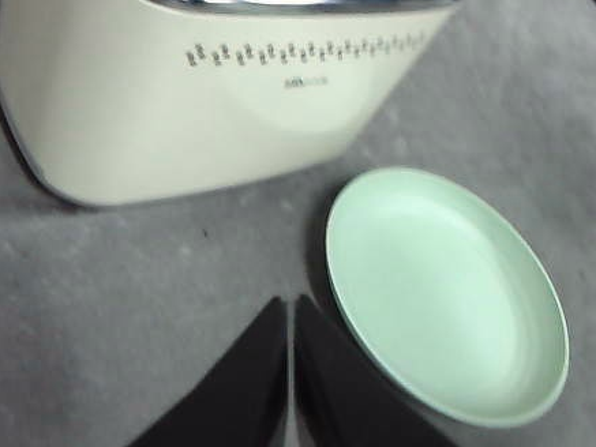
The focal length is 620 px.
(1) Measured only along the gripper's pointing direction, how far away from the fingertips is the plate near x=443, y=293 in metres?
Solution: 0.300 meters
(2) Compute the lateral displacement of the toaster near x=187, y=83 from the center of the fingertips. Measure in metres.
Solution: 0.052 meters to the left
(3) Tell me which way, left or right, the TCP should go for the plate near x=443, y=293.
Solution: right
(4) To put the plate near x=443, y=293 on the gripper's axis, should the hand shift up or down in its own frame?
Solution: down
